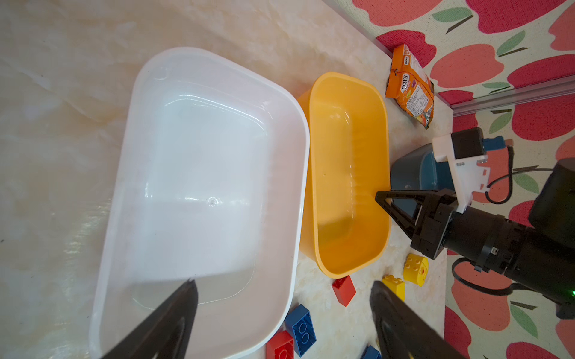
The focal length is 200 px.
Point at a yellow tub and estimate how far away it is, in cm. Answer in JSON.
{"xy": [346, 225], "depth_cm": 35.8}
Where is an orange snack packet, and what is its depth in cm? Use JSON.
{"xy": [410, 86], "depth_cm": 43.6}
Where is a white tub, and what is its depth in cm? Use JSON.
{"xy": [208, 201], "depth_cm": 22.8}
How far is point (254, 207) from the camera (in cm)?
25.6
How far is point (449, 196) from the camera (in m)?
0.257
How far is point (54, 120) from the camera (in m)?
0.164
